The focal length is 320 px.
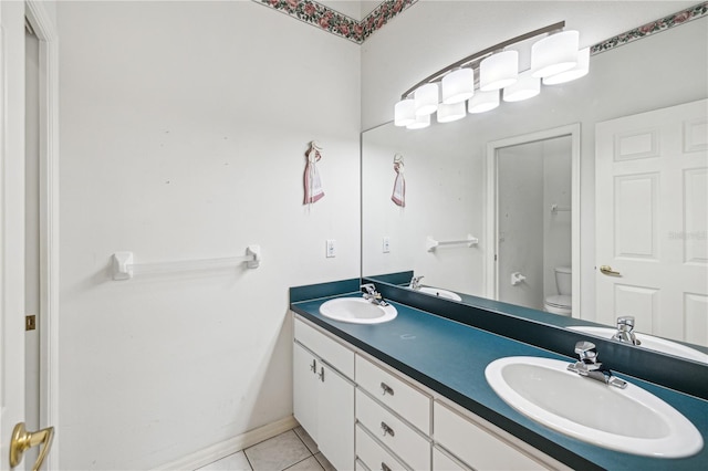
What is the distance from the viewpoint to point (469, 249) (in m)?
1.64

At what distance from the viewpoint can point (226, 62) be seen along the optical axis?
5.74 feet

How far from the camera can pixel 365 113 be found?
2270mm

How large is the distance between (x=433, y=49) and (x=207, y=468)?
2.59 meters

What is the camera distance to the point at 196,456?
1.69 m

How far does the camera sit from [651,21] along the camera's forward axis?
42.5 inches

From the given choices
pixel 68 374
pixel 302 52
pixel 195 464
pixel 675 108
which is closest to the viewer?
pixel 675 108

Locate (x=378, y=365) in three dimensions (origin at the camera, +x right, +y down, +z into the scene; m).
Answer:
(0.10, 0.53, 1.30)

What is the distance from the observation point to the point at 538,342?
129 cm

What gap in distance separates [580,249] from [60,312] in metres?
2.14

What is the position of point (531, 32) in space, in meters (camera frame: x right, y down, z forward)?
(0.74, -0.84, 1.33)

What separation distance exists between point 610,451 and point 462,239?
106 cm

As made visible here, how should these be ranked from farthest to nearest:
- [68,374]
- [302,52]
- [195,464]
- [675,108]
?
[302,52] → [195,464] → [68,374] → [675,108]

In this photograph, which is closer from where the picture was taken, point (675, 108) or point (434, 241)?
point (675, 108)

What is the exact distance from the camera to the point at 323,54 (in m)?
2.11

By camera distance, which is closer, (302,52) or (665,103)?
(665,103)

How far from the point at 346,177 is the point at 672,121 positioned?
160cm

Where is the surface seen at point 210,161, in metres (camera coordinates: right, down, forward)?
(-0.76, -0.39, 1.70)

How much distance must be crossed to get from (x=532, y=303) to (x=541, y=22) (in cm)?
118

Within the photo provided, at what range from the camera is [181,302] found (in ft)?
5.38

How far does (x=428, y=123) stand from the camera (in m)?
1.84

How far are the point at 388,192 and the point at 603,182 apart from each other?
1.20 metres
